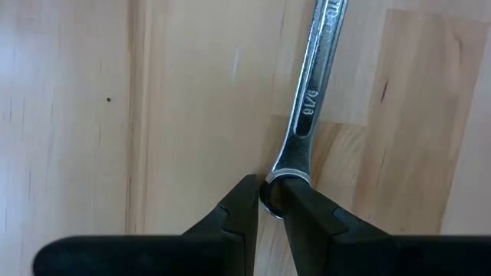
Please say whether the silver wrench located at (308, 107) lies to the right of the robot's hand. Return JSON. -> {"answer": true}
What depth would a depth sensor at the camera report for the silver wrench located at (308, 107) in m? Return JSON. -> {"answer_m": 0.096}
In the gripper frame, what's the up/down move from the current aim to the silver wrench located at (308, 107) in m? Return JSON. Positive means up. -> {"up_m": 0.034}
